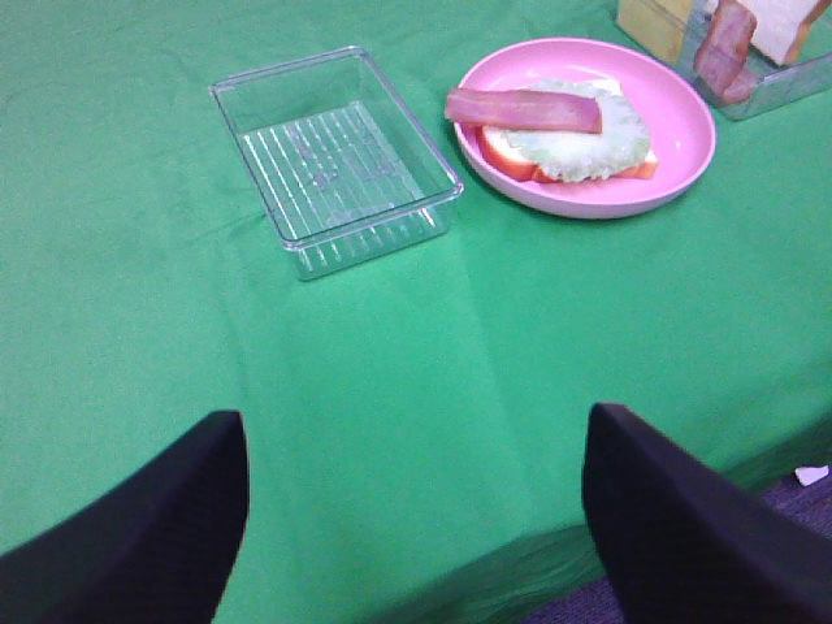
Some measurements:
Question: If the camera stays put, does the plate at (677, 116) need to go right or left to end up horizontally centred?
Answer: Left

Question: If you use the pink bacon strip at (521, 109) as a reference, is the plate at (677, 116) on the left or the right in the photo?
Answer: Right

